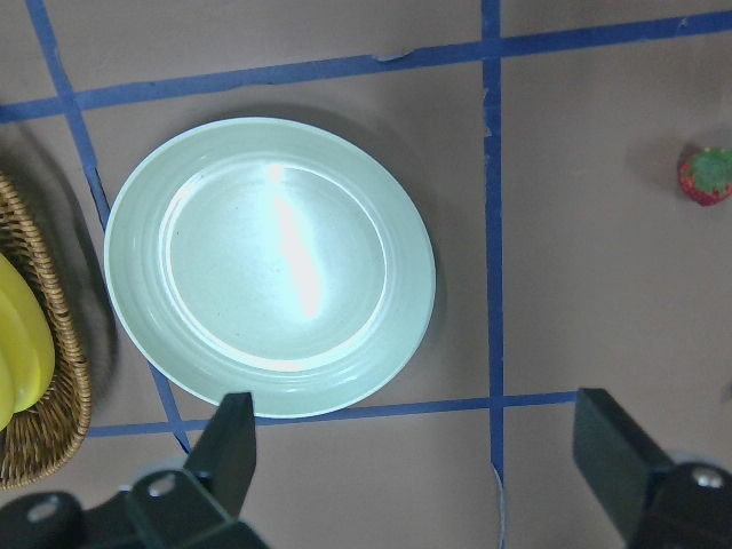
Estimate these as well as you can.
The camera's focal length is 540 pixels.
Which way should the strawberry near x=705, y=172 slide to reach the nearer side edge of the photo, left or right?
right
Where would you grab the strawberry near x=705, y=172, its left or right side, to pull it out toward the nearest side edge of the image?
right
